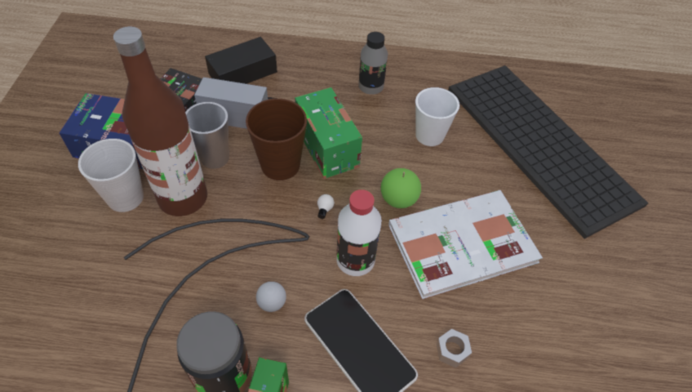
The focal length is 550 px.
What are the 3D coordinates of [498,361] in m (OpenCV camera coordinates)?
(0.197, 0.214, 0.716)

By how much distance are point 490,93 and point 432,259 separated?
14.39 inches

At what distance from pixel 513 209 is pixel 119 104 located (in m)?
0.643

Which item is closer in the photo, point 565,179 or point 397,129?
point 565,179

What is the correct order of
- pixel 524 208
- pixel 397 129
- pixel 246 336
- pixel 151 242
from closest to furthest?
1. pixel 246 336
2. pixel 151 242
3. pixel 524 208
4. pixel 397 129

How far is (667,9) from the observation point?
7.387 ft

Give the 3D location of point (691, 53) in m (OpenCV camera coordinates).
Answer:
(1.308, -0.539, 2.091)

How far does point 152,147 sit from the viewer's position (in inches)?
27.64

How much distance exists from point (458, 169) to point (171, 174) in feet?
1.468

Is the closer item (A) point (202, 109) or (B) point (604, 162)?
(A) point (202, 109)

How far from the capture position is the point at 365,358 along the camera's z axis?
70.3 cm

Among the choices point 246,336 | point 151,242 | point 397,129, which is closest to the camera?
point 246,336

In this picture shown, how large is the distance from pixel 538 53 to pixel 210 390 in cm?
183.5

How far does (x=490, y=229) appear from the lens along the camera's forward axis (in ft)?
2.685

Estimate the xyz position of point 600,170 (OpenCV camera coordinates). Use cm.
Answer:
(41.2, -4.2, 89.5)

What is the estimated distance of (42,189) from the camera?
849 millimetres

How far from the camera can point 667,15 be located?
87.61 inches

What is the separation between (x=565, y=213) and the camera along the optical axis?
846 mm

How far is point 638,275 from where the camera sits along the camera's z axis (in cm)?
79.9

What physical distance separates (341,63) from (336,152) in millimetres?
276

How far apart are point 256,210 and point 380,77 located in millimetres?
330

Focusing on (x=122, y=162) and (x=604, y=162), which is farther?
(x=604, y=162)

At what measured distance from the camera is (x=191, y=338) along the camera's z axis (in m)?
0.598
